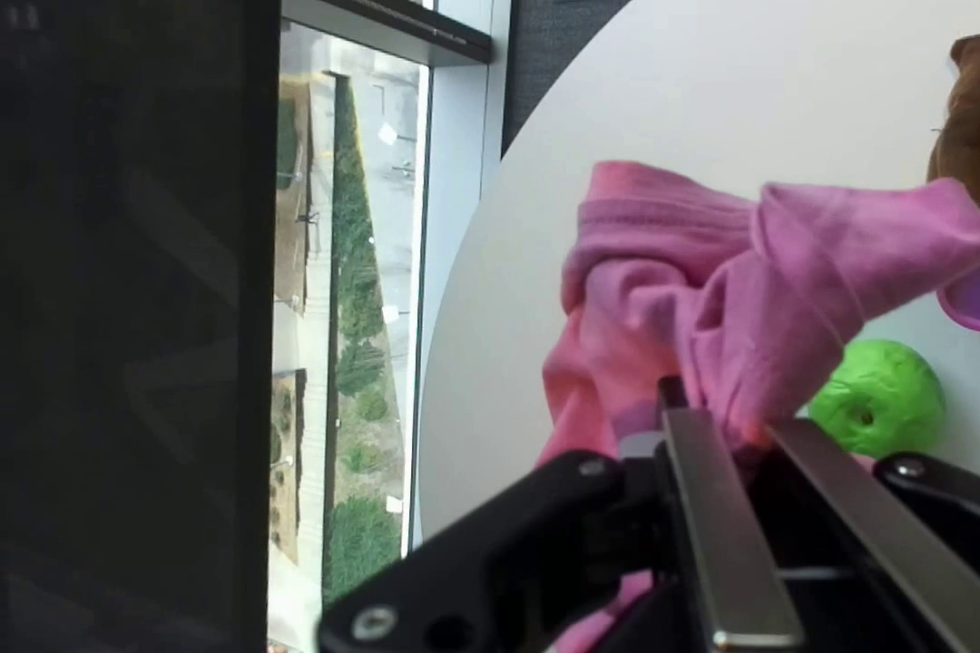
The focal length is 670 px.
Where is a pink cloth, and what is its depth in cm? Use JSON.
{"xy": [708, 314], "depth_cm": 14.8}
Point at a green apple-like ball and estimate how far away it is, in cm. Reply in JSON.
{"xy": [877, 406], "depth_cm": 38.5}
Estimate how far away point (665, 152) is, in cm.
51.0
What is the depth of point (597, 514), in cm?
11.3
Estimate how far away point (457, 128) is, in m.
1.622
